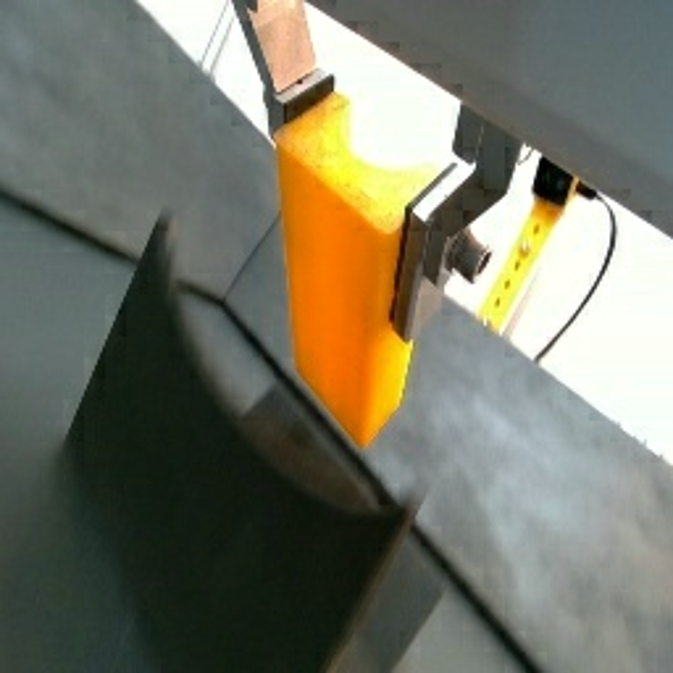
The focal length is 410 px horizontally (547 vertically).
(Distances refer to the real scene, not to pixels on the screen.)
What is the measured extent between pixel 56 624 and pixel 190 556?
0.03m

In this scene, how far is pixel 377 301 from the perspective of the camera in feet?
0.40

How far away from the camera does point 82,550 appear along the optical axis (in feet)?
0.41

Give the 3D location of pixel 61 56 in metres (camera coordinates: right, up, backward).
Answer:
(-0.217, 0.173, -0.331)

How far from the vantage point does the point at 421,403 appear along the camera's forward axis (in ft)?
1.22

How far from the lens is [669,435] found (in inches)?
16.48

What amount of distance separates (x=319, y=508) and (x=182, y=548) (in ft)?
0.16

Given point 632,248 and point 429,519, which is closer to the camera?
point 429,519

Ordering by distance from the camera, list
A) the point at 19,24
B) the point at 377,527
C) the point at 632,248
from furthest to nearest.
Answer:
the point at 632,248, the point at 19,24, the point at 377,527

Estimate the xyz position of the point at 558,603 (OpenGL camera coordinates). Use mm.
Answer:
(155, -134, -275)

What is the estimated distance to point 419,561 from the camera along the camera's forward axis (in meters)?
0.18

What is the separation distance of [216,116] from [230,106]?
3.0cm

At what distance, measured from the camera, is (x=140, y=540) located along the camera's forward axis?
128mm

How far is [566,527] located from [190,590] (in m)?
0.29

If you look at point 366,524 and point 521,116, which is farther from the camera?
point 366,524

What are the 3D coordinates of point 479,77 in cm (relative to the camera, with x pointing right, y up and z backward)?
(2.6, 3.3, -6.9)

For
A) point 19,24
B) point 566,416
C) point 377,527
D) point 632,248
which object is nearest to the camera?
point 377,527

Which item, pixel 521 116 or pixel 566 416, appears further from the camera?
pixel 566 416

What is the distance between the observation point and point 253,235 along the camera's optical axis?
1.673 ft

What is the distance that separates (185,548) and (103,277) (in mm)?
243

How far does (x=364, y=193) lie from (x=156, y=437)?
86 mm

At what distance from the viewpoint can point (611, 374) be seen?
1.502ft

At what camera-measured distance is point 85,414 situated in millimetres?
155
